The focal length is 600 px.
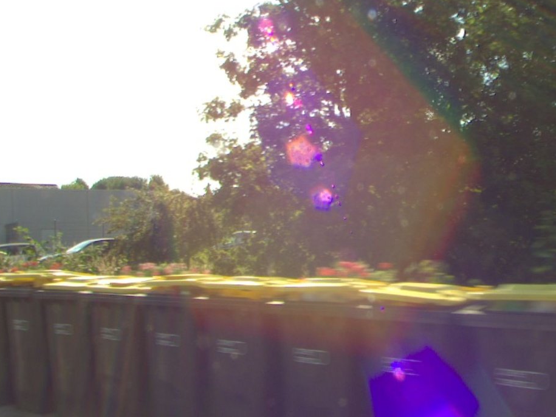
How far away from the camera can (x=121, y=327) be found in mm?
4323

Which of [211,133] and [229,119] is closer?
[229,119]

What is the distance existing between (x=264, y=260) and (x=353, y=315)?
37.5 ft

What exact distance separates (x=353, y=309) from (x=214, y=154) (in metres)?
11.9

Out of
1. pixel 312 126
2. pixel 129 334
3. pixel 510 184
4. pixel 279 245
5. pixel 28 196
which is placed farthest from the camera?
pixel 28 196

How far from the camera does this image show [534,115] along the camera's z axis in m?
13.2

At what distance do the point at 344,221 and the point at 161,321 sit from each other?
814cm

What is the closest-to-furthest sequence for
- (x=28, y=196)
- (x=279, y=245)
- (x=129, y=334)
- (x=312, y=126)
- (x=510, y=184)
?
(x=129, y=334), (x=510, y=184), (x=312, y=126), (x=279, y=245), (x=28, y=196)

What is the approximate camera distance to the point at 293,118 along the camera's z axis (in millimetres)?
14935

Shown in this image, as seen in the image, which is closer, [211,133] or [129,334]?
[129,334]

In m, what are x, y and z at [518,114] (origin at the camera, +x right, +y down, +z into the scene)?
(5.71, -2.15, 13.69)

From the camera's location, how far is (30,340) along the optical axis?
5.12 metres

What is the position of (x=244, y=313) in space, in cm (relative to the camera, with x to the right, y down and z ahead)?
(-19, 61, 360)

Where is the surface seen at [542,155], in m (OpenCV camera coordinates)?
(6.30, -1.22, 13.63)

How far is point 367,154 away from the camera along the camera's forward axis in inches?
495

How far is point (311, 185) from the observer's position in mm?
12060

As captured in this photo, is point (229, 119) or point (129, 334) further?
point (229, 119)

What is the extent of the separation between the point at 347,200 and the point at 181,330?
8.51m

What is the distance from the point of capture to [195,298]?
3.77 metres

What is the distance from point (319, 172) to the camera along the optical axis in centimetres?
1247

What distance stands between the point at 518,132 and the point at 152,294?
38.4ft

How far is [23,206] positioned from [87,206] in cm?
363

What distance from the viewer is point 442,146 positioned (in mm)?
13211
